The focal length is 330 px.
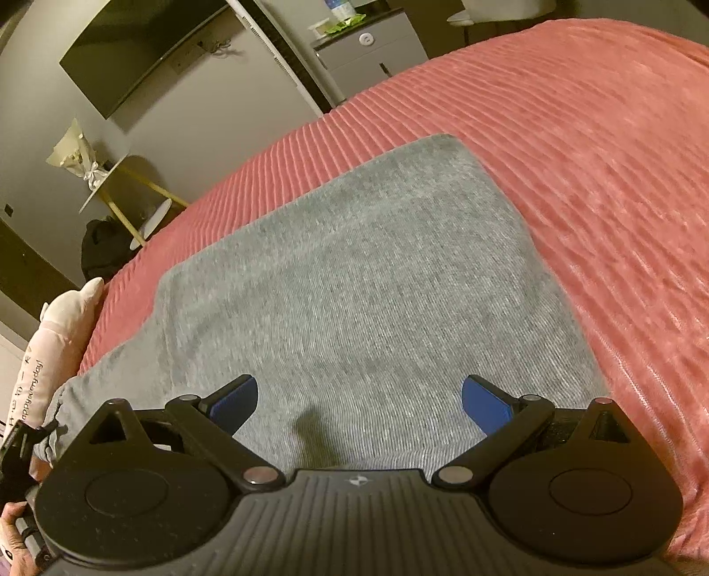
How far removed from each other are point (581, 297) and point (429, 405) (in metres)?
0.10

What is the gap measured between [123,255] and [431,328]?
2.17 metres

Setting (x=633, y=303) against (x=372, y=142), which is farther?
(x=372, y=142)

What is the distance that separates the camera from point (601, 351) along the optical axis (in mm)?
128

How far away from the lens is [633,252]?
13.9 cm

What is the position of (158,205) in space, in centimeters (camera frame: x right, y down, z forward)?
(-135.4, -68.2, 188.2)

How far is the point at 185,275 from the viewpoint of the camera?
30.0 cm

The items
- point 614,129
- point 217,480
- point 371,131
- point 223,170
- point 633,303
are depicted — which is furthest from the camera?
point 223,170

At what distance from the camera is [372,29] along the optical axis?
1.06m

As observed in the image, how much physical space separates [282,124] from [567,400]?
207.9 cm

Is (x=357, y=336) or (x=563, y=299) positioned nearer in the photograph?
(x=563, y=299)

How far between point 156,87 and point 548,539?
2291 millimetres

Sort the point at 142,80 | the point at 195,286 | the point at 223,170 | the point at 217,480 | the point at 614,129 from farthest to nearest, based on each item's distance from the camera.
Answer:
the point at 223,170 > the point at 142,80 > the point at 195,286 > the point at 614,129 > the point at 217,480

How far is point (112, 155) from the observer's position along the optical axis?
1.62 metres

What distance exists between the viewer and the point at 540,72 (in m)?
0.28

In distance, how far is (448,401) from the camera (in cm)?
15.1

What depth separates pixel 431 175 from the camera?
0.756ft

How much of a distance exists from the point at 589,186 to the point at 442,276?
0.13m

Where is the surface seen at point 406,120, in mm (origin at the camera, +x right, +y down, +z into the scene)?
(56, -217, 341)

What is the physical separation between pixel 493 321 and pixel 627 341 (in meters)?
0.07

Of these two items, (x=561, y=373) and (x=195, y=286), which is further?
(x=195, y=286)

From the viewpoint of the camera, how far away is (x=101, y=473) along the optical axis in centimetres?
4.6

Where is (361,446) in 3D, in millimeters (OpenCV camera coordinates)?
(2, 72, 158)
